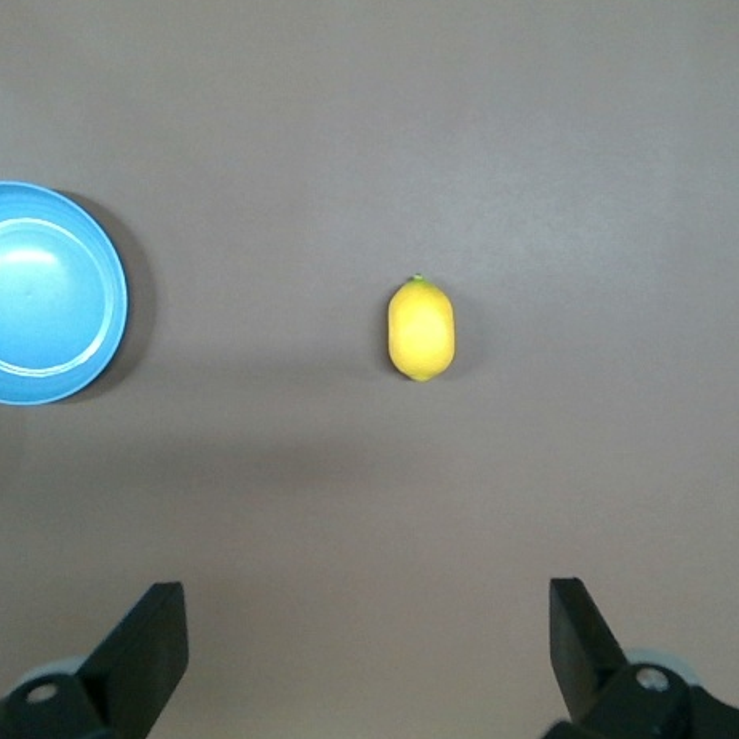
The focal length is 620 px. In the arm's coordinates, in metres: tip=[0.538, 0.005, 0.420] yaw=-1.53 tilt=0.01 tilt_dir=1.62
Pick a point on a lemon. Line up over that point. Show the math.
Lemon: at (423, 328)
Going straight down, the gripper lands at: (399, 374)
Error right in the image: about 0.022 m
Error up in the image: about 0.046 m
Image right, in the arm's axes = (cos(yaw), sin(yaw)) = (cos(-1.53), sin(-1.53)) = (0.041, -0.999)
Image up, in the arm's axes = (-sin(yaw), cos(yaw)) = (0.999, 0.041)
Move = error right * image right + error up * image up = 0.022 * (0.041, -0.999) + 0.046 * (0.999, 0.041) = (0.047, -0.020) m
Goal = tip + move = (0.538, 0.005) + (0.047, -0.020) = (0.585, -0.015) m
Length of the move = sqrt(0.047^2 + (-0.020)^2) = 0.051 m
Lined up to begin with (within 0.02 m)? 0.051 >= 0.02, so no
